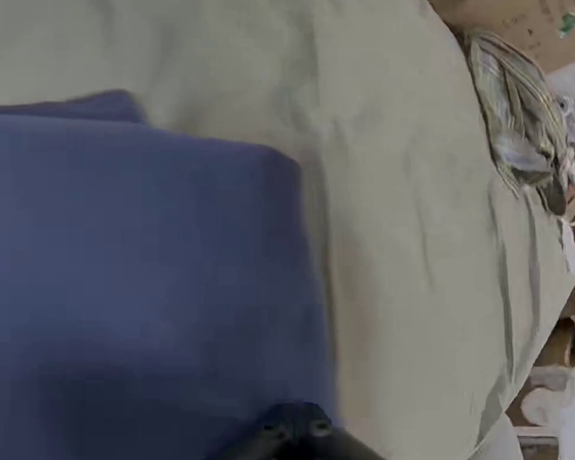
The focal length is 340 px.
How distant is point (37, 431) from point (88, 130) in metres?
0.10

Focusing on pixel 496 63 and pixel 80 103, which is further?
pixel 496 63

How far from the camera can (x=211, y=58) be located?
158mm

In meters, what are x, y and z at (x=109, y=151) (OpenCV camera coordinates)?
(-0.064, -0.030, 0.111)

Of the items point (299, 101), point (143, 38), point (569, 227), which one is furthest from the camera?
point (569, 227)

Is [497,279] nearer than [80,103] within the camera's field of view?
No

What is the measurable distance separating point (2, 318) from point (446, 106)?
40.5 cm

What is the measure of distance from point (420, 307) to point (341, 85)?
0.15 meters

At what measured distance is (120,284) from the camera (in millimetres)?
100

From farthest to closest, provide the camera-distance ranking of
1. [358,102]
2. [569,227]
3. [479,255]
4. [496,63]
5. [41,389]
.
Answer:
[569,227] > [496,63] > [479,255] > [358,102] > [41,389]

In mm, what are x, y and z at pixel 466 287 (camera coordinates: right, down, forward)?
(138, 41, 233)

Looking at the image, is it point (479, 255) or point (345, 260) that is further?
point (479, 255)

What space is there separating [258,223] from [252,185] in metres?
0.02

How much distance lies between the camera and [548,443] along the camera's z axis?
0.44 m

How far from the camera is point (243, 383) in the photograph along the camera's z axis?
114mm

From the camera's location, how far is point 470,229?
0.884 feet

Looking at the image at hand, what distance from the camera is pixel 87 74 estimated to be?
117 millimetres

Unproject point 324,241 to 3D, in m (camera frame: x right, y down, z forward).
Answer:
(0.018, 0.005, 0.161)

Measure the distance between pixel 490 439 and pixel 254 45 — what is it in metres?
0.33

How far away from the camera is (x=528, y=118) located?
0.48m

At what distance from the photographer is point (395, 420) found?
15.4cm

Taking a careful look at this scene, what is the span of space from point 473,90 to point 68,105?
531mm

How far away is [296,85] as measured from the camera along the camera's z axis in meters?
0.19
